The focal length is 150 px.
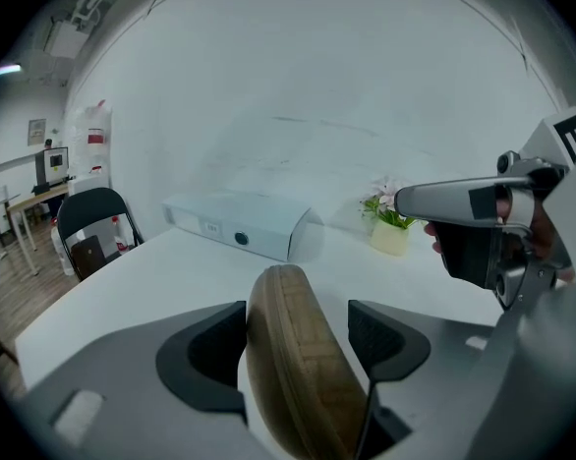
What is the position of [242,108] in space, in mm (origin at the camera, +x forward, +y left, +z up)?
(396, 152, 391)

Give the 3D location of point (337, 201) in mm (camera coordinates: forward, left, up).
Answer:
(443, -154, 88)

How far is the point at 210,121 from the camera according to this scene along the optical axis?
427 mm

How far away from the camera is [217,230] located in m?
0.266

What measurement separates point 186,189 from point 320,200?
1.745 feet

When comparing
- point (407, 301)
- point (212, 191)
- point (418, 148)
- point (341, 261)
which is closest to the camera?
point (407, 301)

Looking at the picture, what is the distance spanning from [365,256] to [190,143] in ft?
2.290

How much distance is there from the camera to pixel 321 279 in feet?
0.796

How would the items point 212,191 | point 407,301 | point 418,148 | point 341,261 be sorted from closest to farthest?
point 407,301
point 341,261
point 418,148
point 212,191

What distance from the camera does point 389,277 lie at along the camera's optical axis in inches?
10.15

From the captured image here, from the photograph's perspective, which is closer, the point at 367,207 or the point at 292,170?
the point at 367,207

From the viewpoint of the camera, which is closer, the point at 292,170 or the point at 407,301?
the point at 407,301

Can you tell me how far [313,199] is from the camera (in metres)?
0.456

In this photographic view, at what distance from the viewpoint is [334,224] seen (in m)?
0.471

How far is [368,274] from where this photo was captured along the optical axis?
0.264 meters

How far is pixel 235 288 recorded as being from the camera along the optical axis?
19.6cm

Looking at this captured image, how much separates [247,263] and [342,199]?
343 millimetres

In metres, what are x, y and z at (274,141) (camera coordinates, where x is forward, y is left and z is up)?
(0.417, 0.043, 0.272)

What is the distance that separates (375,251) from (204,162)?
63.0cm

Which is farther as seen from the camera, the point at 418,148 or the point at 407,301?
the point at 418,148

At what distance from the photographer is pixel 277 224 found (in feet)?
0.817

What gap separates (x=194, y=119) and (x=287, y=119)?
14.14 inches

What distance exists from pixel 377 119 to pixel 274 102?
31.0cm
